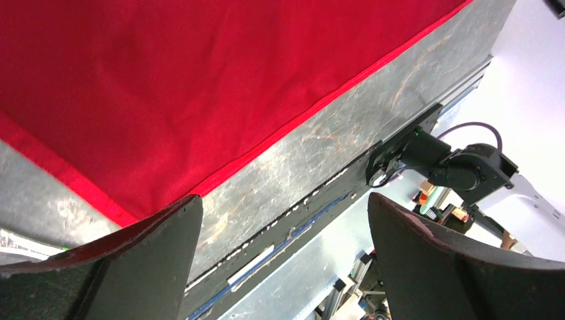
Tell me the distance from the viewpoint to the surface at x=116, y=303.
Approximately 7.3cm.
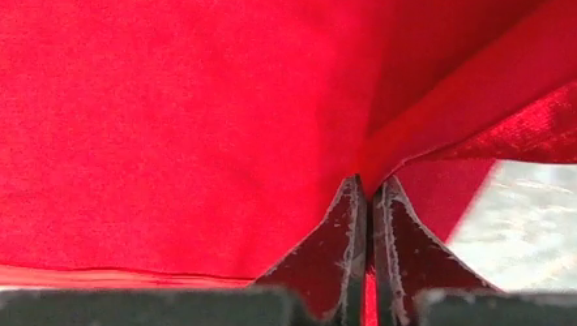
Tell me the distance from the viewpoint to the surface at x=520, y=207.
Approximately 26.7cm.
